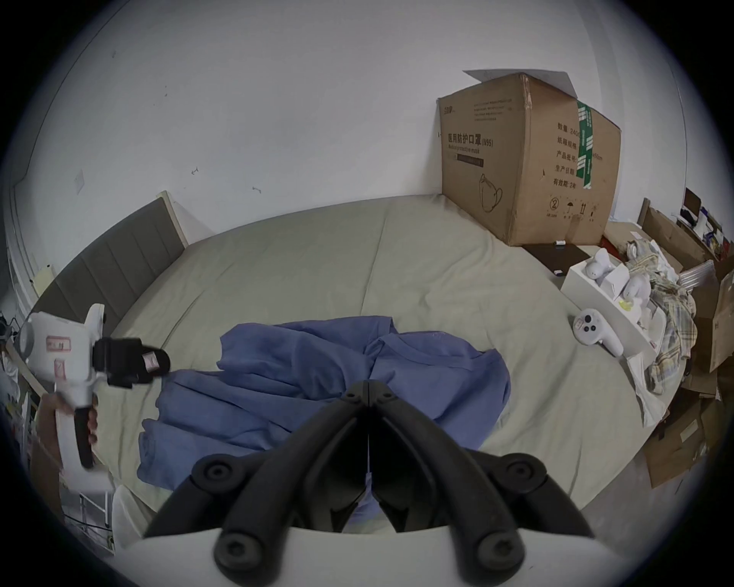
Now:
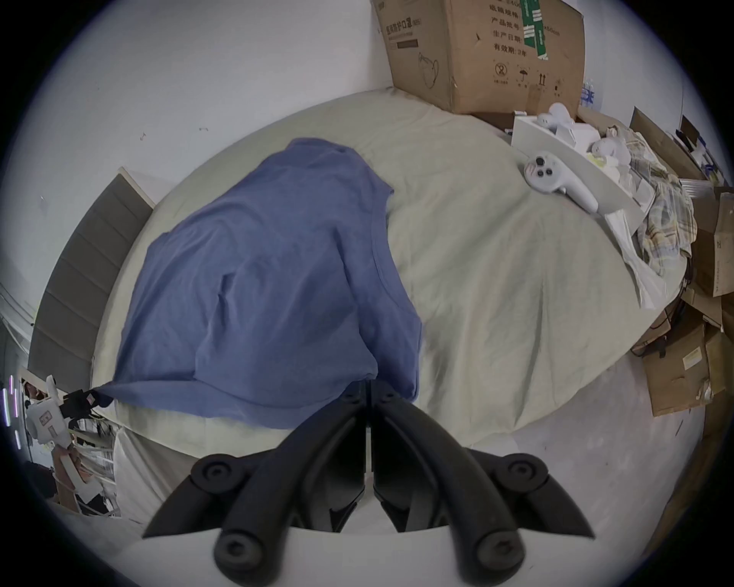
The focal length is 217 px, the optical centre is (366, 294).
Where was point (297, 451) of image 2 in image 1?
on the gripper
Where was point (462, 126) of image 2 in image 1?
[520, 266]
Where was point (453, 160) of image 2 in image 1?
[521, 314]
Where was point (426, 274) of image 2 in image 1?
[512, 435]
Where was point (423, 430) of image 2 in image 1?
on the gripper
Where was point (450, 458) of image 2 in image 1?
on the gripper
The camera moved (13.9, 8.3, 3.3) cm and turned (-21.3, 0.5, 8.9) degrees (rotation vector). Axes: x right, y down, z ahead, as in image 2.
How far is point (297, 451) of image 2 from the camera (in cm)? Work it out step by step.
In image 1: it moves with the camera, so can't triangulate
Depth by eye ≈ 5.3 cm
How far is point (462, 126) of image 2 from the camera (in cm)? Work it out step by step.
In image 1: (520, 266)
Lens distortion: too large to triangulate
Depth by eye ≈ 35.3 cm
